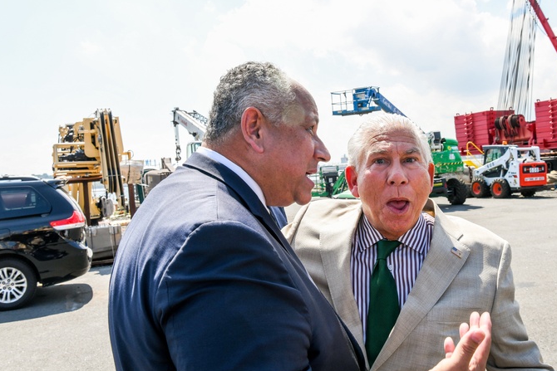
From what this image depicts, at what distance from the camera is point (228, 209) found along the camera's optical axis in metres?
0.98

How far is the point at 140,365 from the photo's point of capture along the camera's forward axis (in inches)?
38.9

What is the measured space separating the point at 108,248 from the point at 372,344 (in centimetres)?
829

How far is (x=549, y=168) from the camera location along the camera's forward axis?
23451 mm

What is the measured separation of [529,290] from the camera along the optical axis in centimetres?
546

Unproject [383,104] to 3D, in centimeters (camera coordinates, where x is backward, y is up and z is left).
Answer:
(-2231, 387, -505)

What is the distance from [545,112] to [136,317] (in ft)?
90.8

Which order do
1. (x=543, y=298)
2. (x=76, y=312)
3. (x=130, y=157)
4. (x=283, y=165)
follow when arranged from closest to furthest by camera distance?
(x=283, y=165)
(x=543, y=298)
(x=76, y=312)
(x=130, y=157)

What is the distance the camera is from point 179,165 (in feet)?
4.25

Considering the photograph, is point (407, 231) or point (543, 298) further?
point (543, 298)

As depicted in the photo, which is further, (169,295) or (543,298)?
(543,298)

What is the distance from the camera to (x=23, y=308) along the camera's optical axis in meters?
6.48

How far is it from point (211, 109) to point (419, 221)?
1.00 m

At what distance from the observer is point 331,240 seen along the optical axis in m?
1.90

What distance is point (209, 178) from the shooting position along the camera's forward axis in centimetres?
114

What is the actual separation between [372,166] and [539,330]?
334 cm

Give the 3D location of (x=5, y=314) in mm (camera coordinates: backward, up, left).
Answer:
(-6219, -1622, 3421)

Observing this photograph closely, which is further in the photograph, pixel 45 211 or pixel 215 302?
pixel 45 211

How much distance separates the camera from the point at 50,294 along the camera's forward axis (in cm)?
724

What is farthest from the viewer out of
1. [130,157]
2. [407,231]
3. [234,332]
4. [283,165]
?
[130,157]

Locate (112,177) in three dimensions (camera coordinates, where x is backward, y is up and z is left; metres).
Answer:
(-12.08, 0.22, 4.13)

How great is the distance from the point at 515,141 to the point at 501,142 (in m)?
0.76

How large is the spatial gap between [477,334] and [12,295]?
22.1 ft
